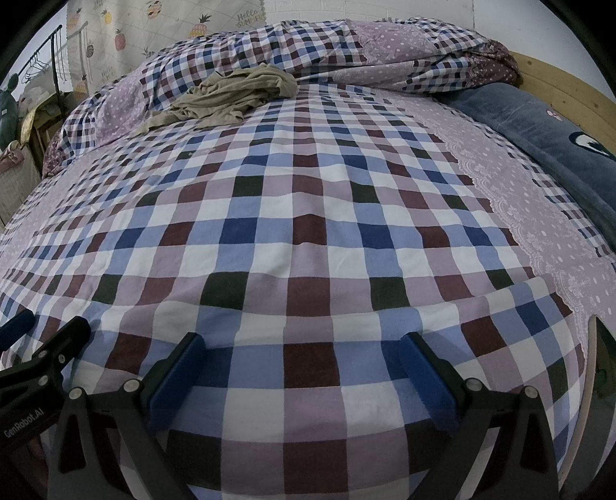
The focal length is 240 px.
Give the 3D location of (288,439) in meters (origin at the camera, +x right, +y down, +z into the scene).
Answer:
(-0.006, 0.071, 0.078)

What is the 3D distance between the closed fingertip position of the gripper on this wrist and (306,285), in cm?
2.7

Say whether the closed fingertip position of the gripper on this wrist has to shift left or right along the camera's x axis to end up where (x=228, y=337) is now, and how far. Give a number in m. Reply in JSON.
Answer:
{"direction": "left", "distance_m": 0.038}

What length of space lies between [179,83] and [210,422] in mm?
760

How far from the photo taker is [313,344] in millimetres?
107

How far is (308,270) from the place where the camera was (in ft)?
0.48

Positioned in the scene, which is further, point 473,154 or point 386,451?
point 473,154

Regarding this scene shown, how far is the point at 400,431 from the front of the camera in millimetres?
77

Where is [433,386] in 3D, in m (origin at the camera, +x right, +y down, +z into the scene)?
(0.048, 0.045, 0.071)

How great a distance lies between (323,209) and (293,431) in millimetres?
151

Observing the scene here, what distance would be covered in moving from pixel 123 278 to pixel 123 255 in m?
0.03

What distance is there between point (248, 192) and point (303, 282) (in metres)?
0.10

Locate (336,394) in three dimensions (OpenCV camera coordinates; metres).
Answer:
(0.014, 0.055, 0.091)

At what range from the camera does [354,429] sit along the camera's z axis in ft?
0.26

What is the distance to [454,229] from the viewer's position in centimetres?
17.8

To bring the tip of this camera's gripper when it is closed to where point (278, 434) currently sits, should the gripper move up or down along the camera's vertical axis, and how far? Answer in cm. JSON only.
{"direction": "down", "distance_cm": 3.3}

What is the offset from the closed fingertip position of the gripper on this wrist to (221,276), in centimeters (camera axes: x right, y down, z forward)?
(-5.0, -3.0, 0.8)

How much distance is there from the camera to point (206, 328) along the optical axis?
11.1 cm

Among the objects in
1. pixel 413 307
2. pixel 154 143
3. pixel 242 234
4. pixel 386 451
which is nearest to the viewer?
pixel 386 451

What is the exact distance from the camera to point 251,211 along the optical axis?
0.577ft

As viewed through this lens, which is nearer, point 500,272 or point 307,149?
point 500,272

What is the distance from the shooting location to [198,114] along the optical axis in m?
0.38

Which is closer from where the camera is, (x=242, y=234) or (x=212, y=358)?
(x=212, y=358)

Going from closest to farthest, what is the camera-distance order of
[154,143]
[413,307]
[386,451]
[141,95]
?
1. [386,451]
2. [413,307]
3. [154,143]
4. [141,95]

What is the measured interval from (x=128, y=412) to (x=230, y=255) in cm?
11.4

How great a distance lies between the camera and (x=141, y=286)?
0.13 meters

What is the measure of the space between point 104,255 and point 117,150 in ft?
1.37
